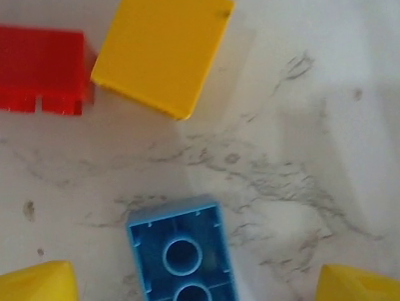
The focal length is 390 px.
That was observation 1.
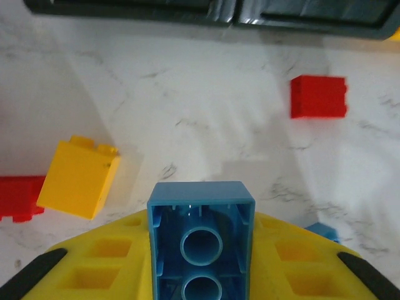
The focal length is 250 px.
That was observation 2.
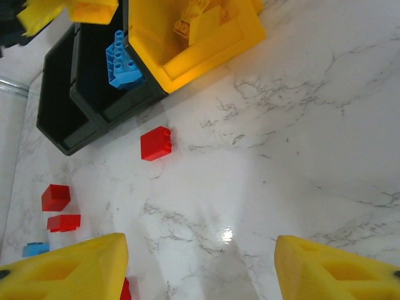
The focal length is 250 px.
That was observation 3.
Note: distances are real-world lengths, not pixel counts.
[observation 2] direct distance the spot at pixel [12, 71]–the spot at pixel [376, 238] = 31 centimetres
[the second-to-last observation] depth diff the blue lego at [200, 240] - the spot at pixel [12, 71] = -8 centimetres
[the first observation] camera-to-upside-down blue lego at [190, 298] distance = 13 centimetres
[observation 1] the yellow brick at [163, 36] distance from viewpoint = 12 centimetres
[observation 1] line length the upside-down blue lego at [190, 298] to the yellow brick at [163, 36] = 9 centimetres
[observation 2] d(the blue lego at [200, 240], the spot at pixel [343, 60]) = 20 centimetres
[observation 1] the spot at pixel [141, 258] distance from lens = 14 centimetres
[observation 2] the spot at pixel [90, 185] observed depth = 14 centimetres
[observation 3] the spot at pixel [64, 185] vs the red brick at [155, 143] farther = the spot at pixel [64, 185]
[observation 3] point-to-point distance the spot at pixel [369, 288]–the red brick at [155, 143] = 26 centimetres
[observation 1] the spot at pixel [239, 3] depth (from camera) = 15 centimetres
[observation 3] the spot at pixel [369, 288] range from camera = 6 centimetres
